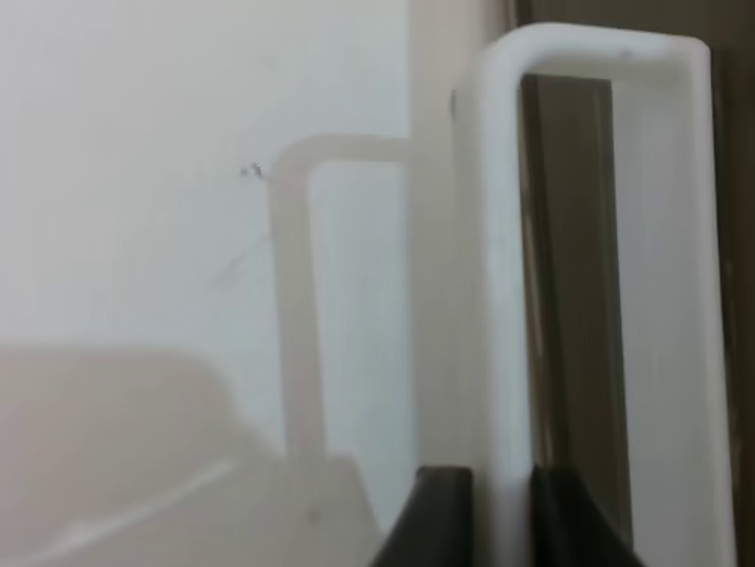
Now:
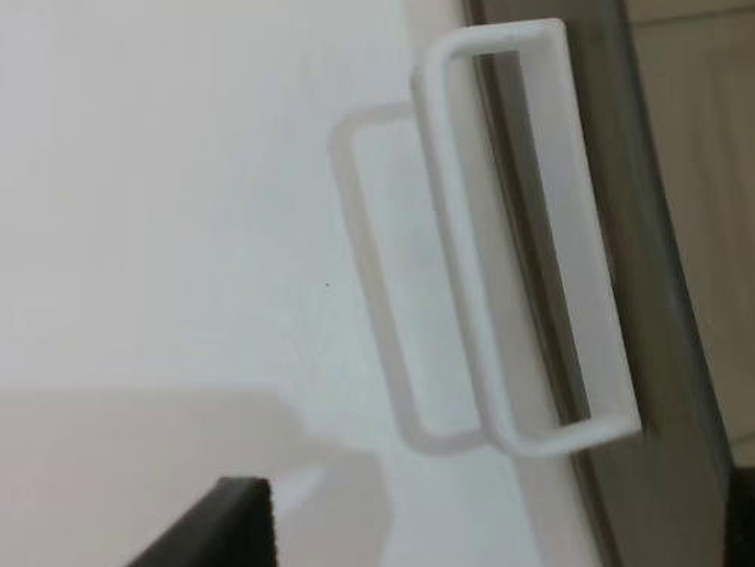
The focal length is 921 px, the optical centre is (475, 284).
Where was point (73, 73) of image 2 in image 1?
out of view
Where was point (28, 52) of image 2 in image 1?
out of view
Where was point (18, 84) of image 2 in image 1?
out of view
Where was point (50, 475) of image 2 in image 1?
out of view
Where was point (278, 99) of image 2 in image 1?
out of view
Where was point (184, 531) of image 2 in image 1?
on the gripper
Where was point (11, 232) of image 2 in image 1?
out of view
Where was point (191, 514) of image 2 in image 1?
on the gripper
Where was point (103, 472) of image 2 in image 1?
out of view
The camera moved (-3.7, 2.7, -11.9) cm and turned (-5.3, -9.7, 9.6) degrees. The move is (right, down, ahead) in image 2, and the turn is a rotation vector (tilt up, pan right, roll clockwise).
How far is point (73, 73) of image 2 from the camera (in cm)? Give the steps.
In image 1: out of view, so can't triangulate
Estimated depth ≈ 22.5 cm
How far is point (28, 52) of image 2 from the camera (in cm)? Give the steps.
In image 1: out of view, so can't triangulate
Estimated depth ≈ 22.1 cm
